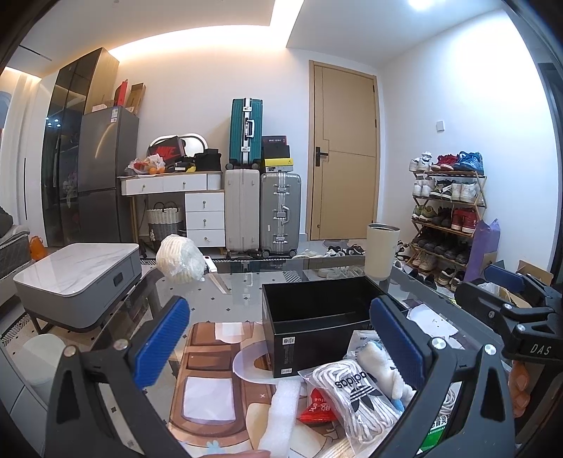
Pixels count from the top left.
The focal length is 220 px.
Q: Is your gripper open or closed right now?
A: Open.
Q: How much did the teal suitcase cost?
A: Can't tell from the photo.
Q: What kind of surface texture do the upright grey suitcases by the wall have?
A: Their hard shells have vertical ridges running down them.
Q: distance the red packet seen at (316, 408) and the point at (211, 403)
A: Roughly 11.0 cm in a straight line.
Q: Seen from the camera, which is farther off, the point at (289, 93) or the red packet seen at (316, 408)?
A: the point at (289, 93)
